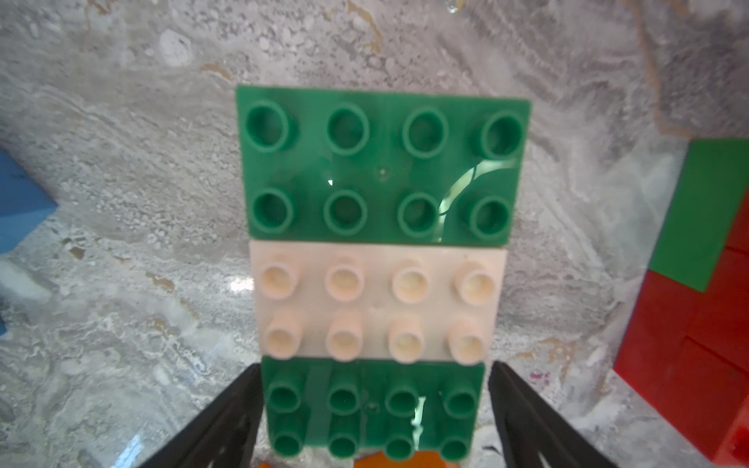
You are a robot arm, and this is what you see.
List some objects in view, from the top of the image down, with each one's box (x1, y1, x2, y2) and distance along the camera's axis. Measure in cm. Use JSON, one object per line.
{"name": "white toy brick", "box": [250, 239, 507, 365], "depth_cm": 6.8}
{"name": "red toy brick", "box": [614, 271, 703, 406], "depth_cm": 10.1}

